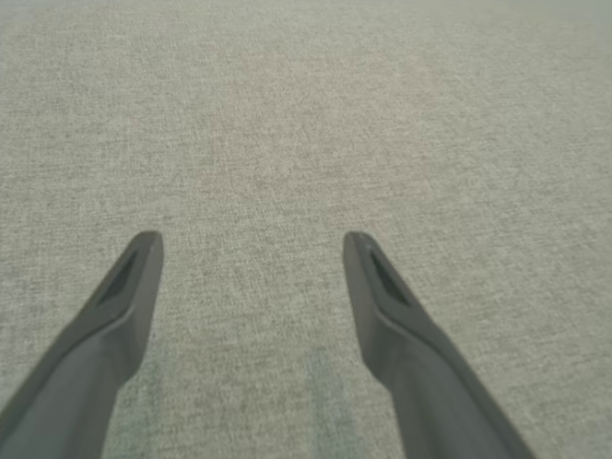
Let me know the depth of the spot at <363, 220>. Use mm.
164 mm
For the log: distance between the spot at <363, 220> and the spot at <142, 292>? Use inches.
3.7 in
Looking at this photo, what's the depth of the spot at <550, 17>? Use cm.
34.6 cm
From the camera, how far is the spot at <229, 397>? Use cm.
11.5 cm
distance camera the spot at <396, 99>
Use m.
0.221 m
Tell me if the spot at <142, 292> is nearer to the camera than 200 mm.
yes
